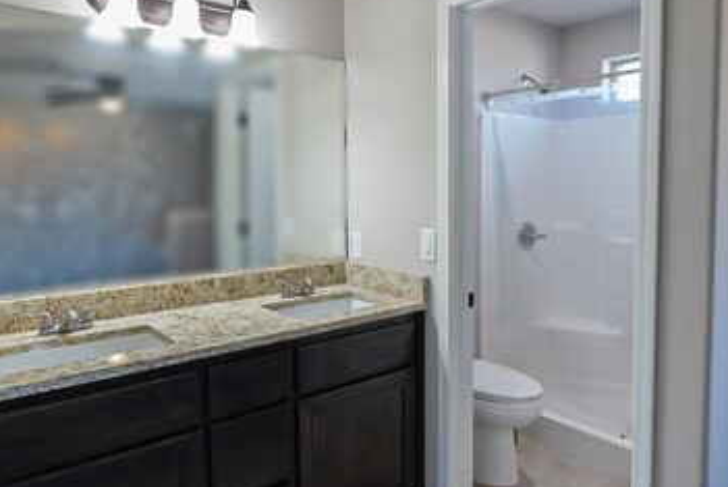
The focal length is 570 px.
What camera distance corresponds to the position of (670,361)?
1471 millimetres

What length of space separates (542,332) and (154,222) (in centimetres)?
215

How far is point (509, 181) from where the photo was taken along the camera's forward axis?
3238 millimetres

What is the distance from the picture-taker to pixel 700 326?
4.59 feet

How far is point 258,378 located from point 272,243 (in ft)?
2.32

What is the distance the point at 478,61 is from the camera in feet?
10.1

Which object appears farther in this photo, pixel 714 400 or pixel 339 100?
pixel 339 100

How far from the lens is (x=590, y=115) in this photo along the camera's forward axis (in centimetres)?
300

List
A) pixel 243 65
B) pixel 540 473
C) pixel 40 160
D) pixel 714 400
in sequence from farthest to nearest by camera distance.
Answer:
1. pixel 540 473
2. pixel 243 65
3. pixel 40 160
4. pixel 714 400

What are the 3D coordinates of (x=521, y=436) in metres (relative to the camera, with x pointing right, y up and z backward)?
(0.87, -1.05, -3.15)

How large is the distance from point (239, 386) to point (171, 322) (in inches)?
15.2

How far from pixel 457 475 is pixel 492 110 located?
6.28 ft

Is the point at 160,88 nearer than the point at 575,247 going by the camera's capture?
Yes

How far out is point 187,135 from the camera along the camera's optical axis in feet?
7.02

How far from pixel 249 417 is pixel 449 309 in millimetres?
814

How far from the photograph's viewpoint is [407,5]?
7.34 feet

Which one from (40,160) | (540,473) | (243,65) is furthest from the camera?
(540,473)

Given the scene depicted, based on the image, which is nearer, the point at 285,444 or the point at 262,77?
the point at 285,444

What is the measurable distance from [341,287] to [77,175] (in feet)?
3.76

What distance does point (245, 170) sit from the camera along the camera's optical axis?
7.47 feet

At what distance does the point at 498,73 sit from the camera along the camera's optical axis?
3165mm

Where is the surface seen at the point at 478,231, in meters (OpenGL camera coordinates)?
(0.65, 0.08, -3.16)

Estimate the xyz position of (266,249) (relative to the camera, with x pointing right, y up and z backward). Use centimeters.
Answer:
(-40, -2, -242)
